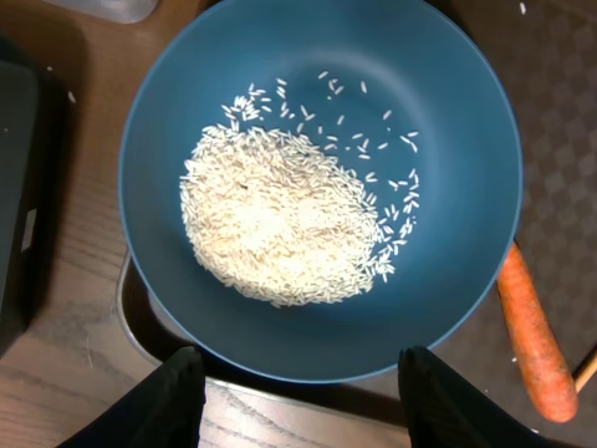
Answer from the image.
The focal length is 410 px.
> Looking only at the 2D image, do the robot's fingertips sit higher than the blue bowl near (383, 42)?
no
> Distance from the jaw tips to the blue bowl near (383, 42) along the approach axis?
16.6 cm
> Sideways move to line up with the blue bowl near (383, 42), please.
4.4 cm to the right
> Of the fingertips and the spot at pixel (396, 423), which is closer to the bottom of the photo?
the spot at pixel (396, 423)
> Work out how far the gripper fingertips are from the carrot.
22.2 cm
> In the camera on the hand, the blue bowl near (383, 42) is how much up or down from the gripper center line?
6.5 cm up
